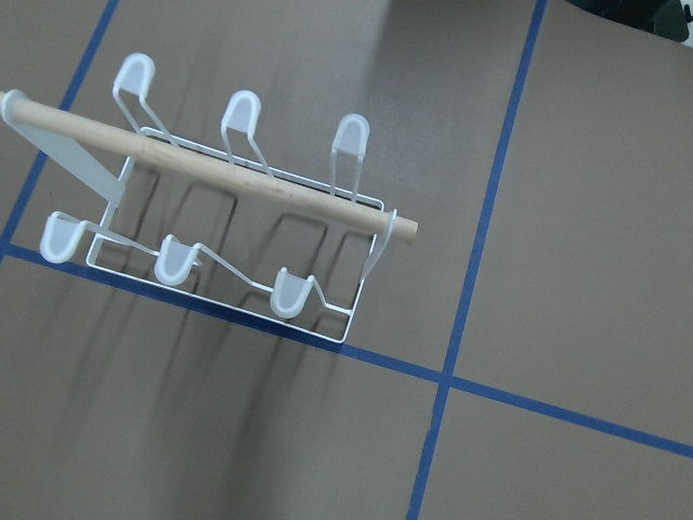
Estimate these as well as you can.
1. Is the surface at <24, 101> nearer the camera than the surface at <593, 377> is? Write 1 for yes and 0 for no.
1
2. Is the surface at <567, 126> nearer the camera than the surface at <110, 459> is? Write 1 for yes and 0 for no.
0
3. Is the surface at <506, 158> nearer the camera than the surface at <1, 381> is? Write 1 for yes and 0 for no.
0
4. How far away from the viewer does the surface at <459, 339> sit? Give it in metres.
0.444
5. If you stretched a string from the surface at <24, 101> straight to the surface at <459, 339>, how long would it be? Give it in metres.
0.362
